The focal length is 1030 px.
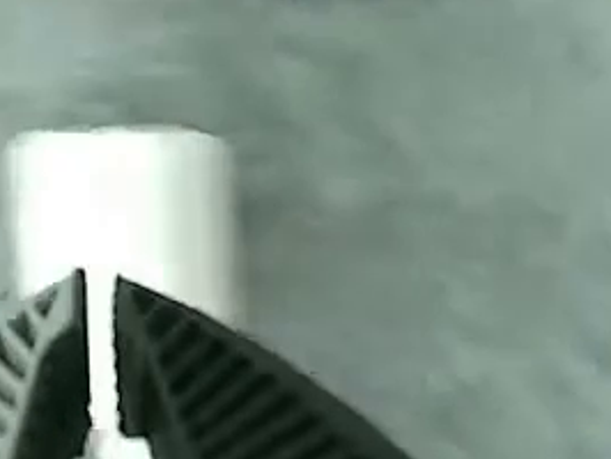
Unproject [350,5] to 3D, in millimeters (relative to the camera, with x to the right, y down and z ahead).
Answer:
(9, -43, 199)

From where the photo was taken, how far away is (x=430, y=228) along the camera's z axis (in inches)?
7.97

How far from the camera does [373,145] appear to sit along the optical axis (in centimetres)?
20.0

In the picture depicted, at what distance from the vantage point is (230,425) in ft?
0.333

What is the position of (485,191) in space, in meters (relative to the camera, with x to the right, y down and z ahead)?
(0.034, -0.008, 0.204)

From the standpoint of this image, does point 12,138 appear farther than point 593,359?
No

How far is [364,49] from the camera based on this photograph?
0.199m

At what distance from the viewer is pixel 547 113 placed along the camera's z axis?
0.677 ft

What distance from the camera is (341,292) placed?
199 millimetres

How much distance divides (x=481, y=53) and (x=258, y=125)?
1.81 inches

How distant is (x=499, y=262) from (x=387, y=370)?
3.0cm

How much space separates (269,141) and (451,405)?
0.060 m

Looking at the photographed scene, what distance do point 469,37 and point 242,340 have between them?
0.357 ft

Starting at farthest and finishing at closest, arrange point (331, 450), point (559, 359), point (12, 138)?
point (559, 359) → point (12, 138) → point (331, 450)

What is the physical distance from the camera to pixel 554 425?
0.681 feet

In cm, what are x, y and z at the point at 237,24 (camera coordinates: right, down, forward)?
(-1.3, -3.9, 19.5)

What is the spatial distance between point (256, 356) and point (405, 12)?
0.108 metres

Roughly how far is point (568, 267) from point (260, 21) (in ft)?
0.248

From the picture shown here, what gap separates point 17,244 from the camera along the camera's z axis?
18.8 cm

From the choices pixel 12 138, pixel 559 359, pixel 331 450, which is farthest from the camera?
pixel 559 359

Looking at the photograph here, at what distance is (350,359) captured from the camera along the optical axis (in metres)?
0.200

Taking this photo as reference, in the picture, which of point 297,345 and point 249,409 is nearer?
point 249,409
